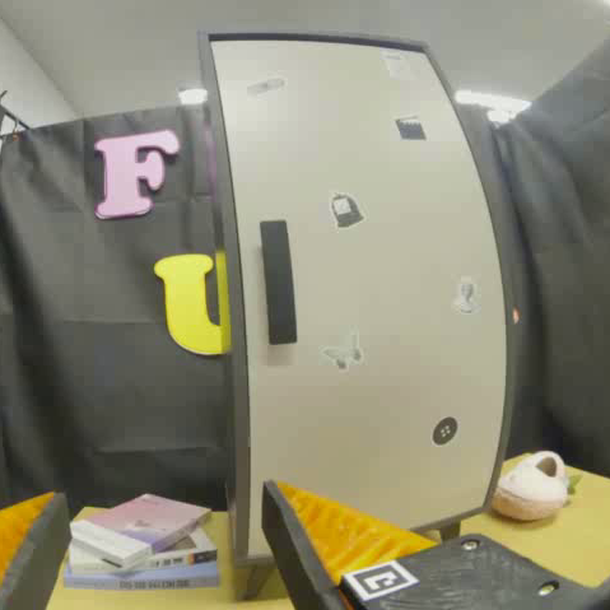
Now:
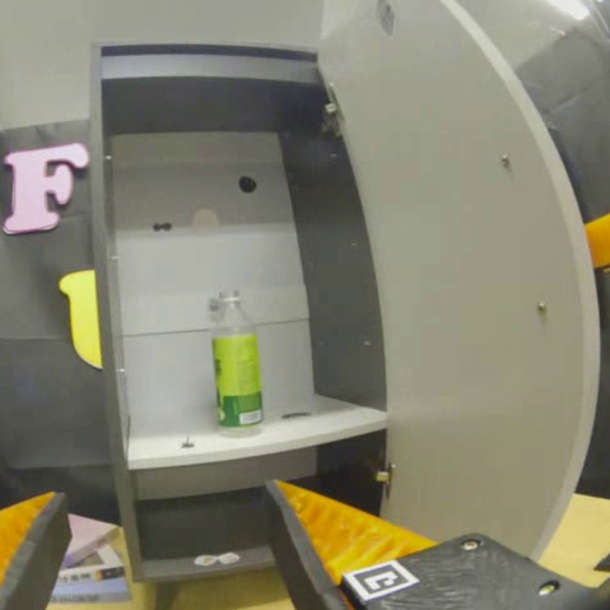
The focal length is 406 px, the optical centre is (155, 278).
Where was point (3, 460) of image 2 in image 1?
[91, 443]
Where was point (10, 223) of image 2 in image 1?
[103, 208]
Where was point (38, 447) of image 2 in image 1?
[129, 431]
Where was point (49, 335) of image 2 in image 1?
[144, 318]
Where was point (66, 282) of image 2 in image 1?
[162, 265]
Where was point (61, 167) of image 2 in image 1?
[152, 153]
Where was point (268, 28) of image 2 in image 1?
[340, 15]
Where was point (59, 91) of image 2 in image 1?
[136, 80]
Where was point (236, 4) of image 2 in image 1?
out of view
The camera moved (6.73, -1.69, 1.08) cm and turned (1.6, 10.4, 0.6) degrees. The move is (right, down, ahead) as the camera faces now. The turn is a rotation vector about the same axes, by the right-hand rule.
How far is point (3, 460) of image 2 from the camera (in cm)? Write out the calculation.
Match in image 1: (91, 443)
Lens distortion: too large to triangulate
Estimated depth ≈ 99.0 cm
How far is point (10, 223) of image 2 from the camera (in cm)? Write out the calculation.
Match in image 1: (103, 208)
Lens distortion: too large to triangulate
Estimated depth ≈ 127.9 cm
